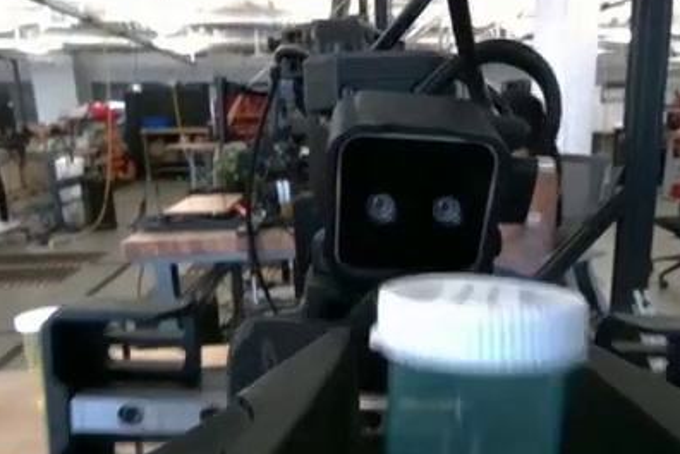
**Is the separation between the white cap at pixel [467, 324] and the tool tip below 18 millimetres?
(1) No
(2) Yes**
(1)

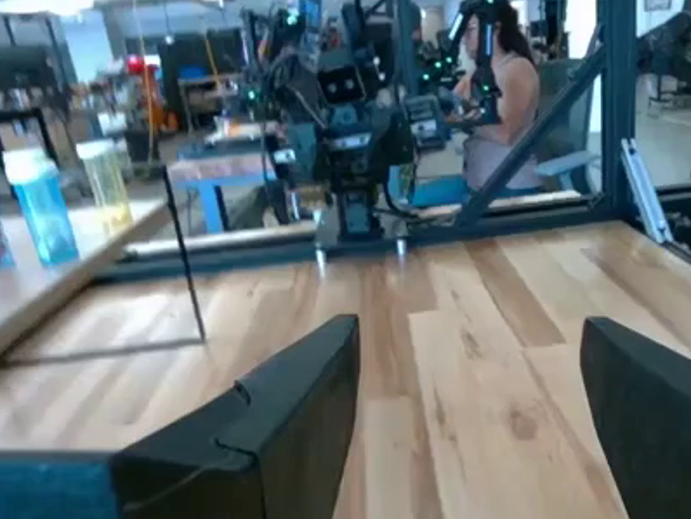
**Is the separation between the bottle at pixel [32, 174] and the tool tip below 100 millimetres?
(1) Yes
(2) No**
(2)

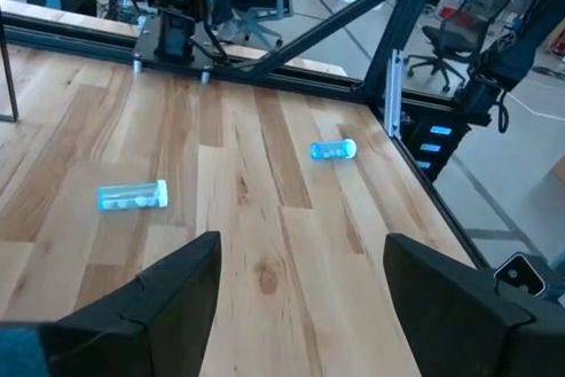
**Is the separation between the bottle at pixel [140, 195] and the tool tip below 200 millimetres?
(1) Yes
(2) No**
(2)

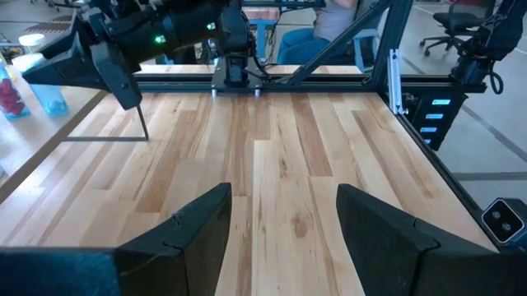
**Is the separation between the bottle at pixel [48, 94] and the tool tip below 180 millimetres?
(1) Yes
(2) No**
(2)

